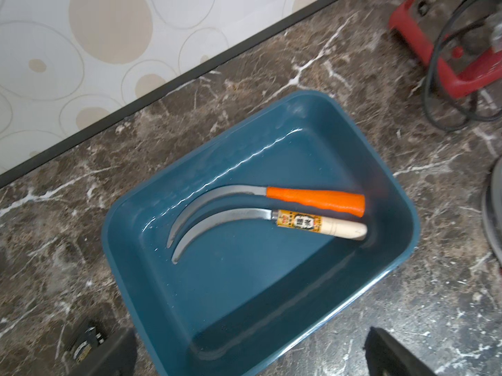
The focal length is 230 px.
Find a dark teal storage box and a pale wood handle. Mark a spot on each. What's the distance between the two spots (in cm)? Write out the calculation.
Dark teal storage box: at (246, 306), depth ≈ 32.9 cm
Pale wood handle: at (325, 227), depth ≈ 32.9 cm
Difference across the image ≈ 15.3 cm
Depth difference = 32.9 - 32.9 = 0.0 cm
Straight-line distance = √(difference across the image² + depth difference²) = √(15.3² + 0.0²) = 15.3 cm
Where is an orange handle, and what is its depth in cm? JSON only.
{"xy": [314, 199], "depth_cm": 34.4}
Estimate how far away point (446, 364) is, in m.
0.319
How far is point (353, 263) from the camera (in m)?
0.328
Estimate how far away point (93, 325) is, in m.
0.318
